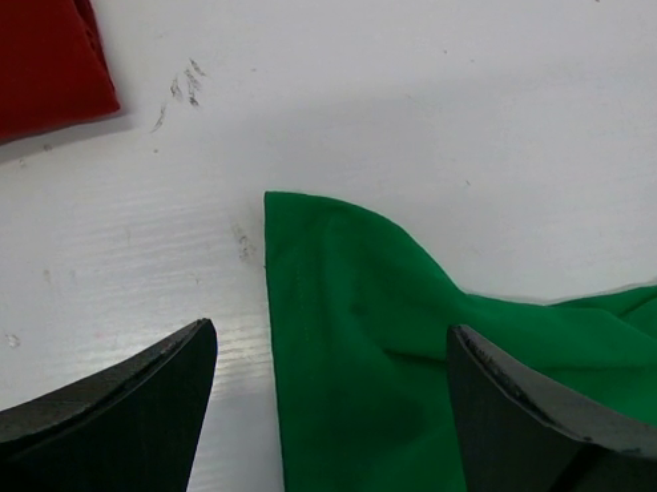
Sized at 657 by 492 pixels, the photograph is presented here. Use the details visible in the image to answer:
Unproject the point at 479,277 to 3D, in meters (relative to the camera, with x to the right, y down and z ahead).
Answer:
(0.075, 0.016, 0.256)

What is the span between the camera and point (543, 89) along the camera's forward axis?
289 millimetres

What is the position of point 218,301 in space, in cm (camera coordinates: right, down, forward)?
(-5.0, 2.5, 23.9)

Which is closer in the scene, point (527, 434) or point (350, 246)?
point (527, 434)

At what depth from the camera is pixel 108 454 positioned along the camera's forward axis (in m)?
0.085

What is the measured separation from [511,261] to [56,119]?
222mm

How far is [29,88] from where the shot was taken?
225mm

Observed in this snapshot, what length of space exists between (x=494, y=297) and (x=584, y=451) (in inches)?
7.82

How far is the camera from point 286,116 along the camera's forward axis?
0.267m

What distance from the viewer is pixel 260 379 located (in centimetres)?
23.1

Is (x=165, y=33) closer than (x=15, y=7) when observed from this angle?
No

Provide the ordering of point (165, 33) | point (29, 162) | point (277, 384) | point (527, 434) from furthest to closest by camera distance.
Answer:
point (165, 33)
point (29, 162)
point (277, 384)
point (527, 434)

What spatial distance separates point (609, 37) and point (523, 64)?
6.1 centimetres

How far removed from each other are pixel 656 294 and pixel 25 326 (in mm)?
300

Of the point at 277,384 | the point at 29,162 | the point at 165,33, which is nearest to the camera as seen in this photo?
the point at 277,384

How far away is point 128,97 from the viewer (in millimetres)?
260

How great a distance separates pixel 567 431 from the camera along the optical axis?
71mm

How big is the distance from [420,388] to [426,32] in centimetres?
19.2

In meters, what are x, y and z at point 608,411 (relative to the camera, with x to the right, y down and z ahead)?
(0.047, 0.027, 0.083)

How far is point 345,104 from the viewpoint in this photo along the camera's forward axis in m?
0.273

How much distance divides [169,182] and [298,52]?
0.097 meters

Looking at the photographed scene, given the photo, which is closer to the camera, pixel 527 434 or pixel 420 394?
pixel 527 434

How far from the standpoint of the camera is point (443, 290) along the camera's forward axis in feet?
0.762
